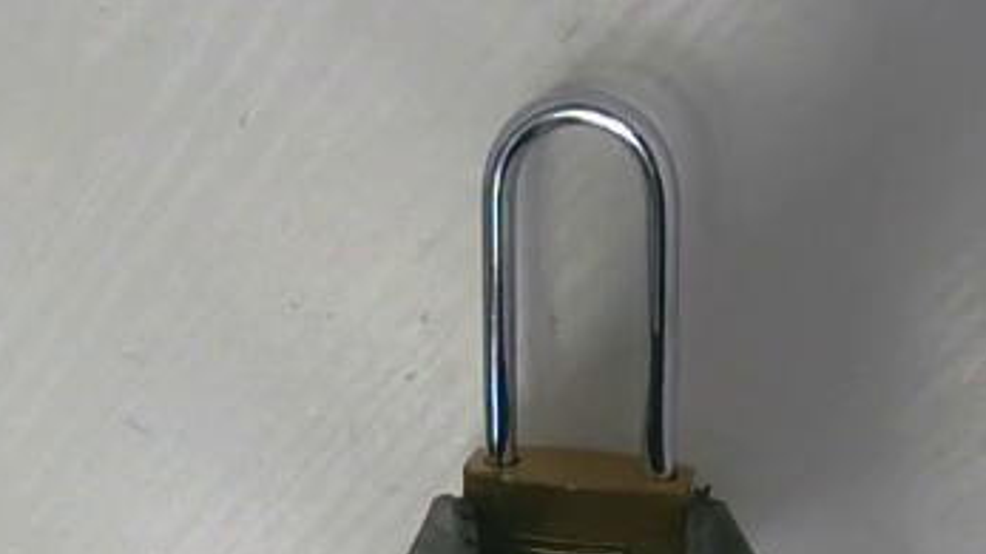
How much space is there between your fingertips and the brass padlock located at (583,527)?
about 5 mm
